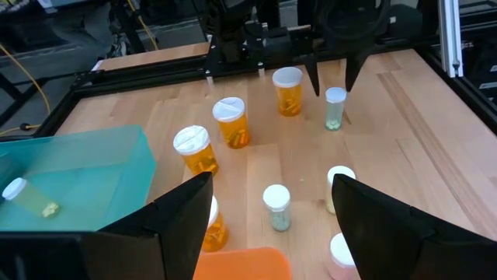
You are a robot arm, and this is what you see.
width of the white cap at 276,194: 0.027 m
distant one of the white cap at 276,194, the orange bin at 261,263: The white cap
